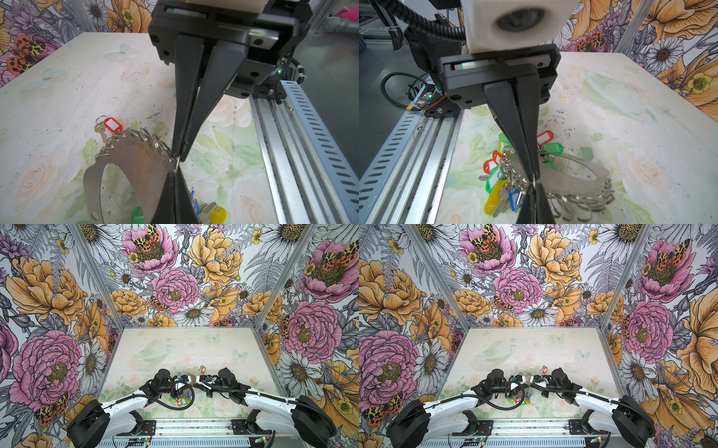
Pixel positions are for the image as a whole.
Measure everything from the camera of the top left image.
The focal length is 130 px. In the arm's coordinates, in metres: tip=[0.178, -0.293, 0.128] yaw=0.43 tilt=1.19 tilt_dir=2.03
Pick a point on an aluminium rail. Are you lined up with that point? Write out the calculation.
Aluminium rail: at (271, 155)
Going straight down, the gripper lands at: (180, 203)
Offset right in the picture ≈ 0.163 m
Offset up in the picture ≈ 0.061 m
Picture right, in the arm's axes = (cos(yaw), sin(yaw)) = (cos(0.43), sin(0.43)) = (0.909, 0.417)
Picture up, in the arm's axes = (-sin(yaw), cos(yaw)) = (-0.417, 0.909)
Move = offset right × picture right + offset up × picture up = 0.163 × (0.909, 0.417) + 0.061 × (-0.417, 0.909) = (0.123, 0.123) m
Target = tip + move = (0.178, -0.293) + (0.123, 0.123) = (0.301, -0.170) m
Length of the move = √(0.123² + 0.123²) = 0.174 m
Lined up (within 0.02 m)? 0.174 ≥ 0.02, so no
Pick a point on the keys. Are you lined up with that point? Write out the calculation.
Keys: at (111, 125)
Going straight down, the gripper lands at: (180, 203)
Offset right in the picture ≈ -0.142 m
Offset up in the picture ≈ 0.131 m
Picture right, in the arm's axes = (cos(yaw), sin(yaw)) = (cos(0.43), sin(0.43)) = (0.909, 0.417)
Picture up, in the arm's axes = (-sin(yaw), cos(yaw)) = (-0.417, 0.909)
Move = offset right × picture right + offset up × picture up = -0.142 × (0.909, 0.417) + 0.131 × (-0.417, 0.909) = (-0.184, 0.060) m
Target = tip + move = (0.178, -0.293) + (-0.184, 0.060) = (-0.006, -0.233) m
Length of the move = √((-0.184)² + 0.060²) = 0.194 m
Lined up (within 0.02 m)? 0.194 ≥ 0.02, so no
